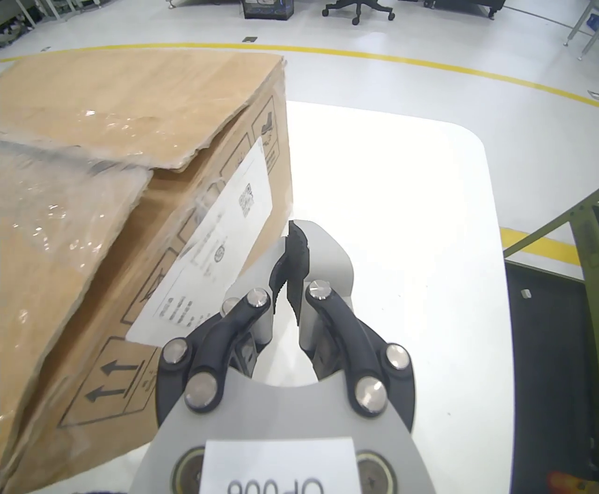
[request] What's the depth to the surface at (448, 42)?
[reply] About 171.9 cm from the camera.
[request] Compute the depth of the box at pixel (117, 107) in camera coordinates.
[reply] Close to 12.5 cm.
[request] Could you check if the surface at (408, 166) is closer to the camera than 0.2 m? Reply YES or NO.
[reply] NO.
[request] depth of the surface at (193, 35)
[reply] Close to 200.5 cm.
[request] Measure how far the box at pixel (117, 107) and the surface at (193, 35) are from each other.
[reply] The distance is about 274.8 cm.
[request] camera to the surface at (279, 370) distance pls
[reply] That's 20.2 cm.
